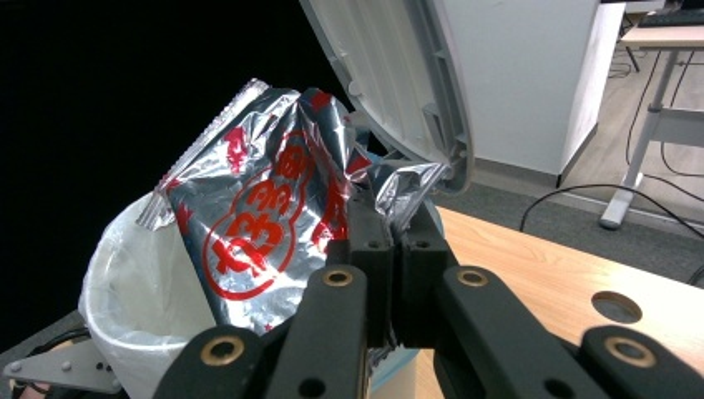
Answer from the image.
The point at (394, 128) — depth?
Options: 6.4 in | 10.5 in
10.5 in
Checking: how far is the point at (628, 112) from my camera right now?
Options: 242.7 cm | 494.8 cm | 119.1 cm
242.7 cm
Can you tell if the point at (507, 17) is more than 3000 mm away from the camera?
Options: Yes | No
No
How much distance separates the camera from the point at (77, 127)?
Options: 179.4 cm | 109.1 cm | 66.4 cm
109.1 cm
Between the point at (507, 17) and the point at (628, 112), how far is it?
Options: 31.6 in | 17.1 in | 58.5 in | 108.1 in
58.5 in
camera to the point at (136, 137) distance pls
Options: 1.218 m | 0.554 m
1.218 m
